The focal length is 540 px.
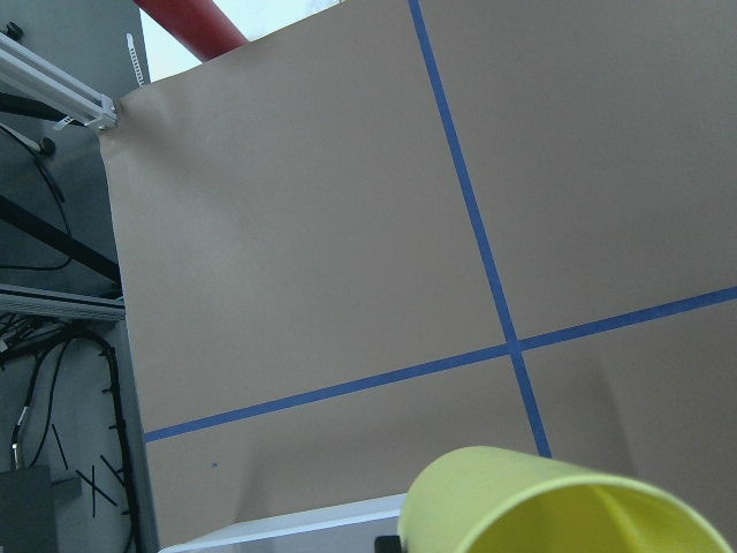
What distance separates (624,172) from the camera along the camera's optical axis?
467 mm

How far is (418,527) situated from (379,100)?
1.499 ft

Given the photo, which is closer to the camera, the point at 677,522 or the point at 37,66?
the point at 677,522

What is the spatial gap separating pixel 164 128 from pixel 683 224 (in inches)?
21.33

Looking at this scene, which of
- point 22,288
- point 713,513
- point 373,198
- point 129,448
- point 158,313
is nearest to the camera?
point 713,513

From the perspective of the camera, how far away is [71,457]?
1.420m

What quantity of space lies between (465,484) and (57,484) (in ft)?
5.208

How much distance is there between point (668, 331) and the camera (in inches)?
17.34

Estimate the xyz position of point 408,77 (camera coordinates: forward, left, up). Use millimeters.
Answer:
(537, -39, 203)

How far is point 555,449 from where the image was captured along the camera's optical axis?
453 mm

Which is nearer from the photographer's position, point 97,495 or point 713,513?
point 713,513

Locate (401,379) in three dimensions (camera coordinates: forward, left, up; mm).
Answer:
(499, -30, -93)

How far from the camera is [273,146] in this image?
0.572 meters

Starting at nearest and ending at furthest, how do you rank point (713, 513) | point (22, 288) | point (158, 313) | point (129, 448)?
point (713, 513), point (158, 313), point (22, 288), point (129, 448)

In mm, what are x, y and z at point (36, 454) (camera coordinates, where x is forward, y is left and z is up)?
(1453, 907, -476)

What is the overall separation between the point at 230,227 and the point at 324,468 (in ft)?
0.870

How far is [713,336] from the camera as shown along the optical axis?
43.0 centimetres

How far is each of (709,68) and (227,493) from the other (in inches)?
23.27

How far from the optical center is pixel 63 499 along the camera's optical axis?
141.0cm

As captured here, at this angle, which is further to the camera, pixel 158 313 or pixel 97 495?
pixel 97 495

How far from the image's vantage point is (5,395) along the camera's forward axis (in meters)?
1.512

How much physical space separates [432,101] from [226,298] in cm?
29.1

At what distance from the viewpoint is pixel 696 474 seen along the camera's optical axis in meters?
0.421
